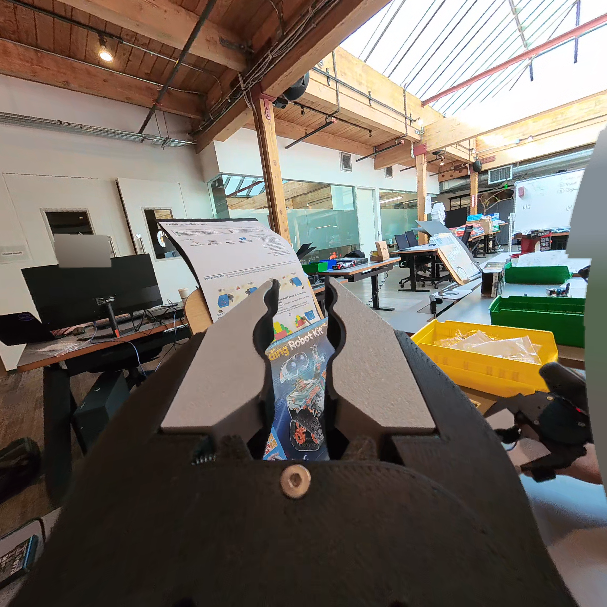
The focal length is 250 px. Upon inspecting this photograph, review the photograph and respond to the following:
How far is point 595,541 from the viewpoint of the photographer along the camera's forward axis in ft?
1.025

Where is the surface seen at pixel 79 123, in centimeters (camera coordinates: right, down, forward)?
(-293.6, -236.3, 334.2)

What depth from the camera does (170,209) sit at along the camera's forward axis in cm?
422.6

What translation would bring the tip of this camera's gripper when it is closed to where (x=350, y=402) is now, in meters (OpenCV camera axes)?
(0.013, 0.041, -0.084)

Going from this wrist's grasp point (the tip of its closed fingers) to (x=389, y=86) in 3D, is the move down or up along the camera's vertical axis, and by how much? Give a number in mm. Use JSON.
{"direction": "up", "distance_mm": 4119}

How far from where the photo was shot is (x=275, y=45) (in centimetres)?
257.3

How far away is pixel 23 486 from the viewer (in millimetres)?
1436

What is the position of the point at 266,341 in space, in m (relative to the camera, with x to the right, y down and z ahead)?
(-0.016, 0.016, 0.107)

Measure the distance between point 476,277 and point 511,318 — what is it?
0.655 meters

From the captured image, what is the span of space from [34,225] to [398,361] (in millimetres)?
4723

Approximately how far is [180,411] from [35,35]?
4504mm

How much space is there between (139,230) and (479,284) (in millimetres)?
4397

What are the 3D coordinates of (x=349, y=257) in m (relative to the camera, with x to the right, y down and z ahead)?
(0.656, -0.656, 3.631)

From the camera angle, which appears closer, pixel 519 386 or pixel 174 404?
pixel 174 404

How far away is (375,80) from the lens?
15.179ft

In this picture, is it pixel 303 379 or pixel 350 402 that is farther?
pixel 303 379

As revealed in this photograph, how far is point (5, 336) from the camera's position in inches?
56.46

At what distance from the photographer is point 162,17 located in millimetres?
2352

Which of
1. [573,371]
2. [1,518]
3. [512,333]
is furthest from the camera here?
[1,518]

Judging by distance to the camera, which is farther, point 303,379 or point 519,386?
point 519,386

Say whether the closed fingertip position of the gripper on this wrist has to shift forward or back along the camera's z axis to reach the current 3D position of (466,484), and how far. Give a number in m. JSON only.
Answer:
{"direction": "back", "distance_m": 0.100}

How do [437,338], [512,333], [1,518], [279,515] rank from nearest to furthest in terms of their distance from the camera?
[279,515], [512,333], [437,338], [1,518]

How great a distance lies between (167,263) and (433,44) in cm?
569.5

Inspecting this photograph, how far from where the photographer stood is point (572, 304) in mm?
883

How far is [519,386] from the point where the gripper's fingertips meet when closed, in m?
0.643

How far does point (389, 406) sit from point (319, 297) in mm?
2472

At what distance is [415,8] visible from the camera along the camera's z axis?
355.0 cm
